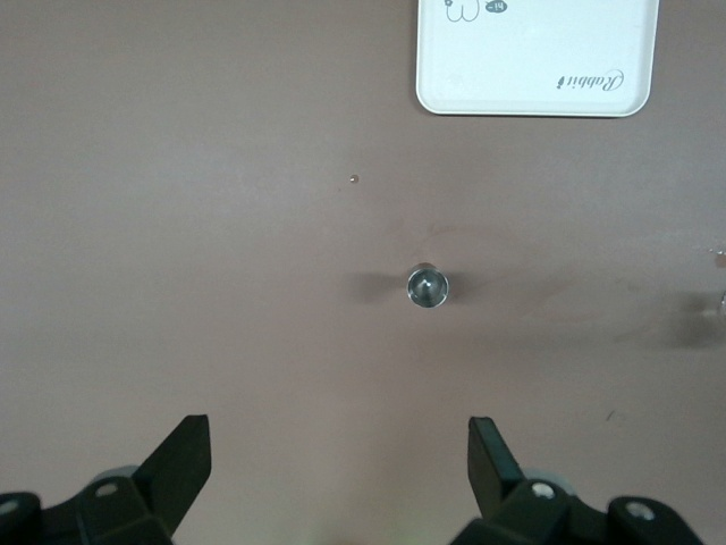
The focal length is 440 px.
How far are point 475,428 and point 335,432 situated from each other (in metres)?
0.540

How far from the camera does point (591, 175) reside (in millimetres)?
604

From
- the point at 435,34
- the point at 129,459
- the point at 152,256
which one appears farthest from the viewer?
the point at 129,459

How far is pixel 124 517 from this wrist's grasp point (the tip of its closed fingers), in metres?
0.086

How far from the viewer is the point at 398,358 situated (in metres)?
0.646

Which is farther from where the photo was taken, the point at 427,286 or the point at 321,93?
the point at 321,93

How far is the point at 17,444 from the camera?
0.680m

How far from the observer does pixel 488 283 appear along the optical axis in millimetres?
628

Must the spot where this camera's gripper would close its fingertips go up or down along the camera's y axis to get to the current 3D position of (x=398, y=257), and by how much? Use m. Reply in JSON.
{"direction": "up", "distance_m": 0.091}

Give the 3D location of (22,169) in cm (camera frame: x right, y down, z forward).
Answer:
(-49.5, -15.4, 62.6)

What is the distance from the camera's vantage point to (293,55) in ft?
1.954

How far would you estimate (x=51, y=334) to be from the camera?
2.153ft

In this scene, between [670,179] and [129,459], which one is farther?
[129,459]

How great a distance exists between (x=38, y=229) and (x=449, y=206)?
23.53 inches

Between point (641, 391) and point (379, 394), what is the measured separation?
385 millimetres

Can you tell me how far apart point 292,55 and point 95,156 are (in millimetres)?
314

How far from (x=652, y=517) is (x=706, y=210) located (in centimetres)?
67.2

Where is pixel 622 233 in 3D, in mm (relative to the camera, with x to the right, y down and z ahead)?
(359, -62, 613)

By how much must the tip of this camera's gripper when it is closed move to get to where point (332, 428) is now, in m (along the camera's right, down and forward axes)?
(-0.040, 0.166, 0.498)

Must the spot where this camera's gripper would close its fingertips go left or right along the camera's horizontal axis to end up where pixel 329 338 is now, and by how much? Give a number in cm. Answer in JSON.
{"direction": "left", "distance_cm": 4.4}

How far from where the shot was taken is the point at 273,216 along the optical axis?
62.5cm

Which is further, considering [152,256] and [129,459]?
[129,459]

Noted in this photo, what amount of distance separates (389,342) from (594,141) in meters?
0.399

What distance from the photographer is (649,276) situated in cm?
61.9

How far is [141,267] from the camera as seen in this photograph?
639mm

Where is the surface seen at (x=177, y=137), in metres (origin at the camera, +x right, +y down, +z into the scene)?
(-0.266, -0.196, 0.614)

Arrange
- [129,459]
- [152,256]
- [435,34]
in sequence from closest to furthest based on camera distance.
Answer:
[435,34], [152,256], [129,459]
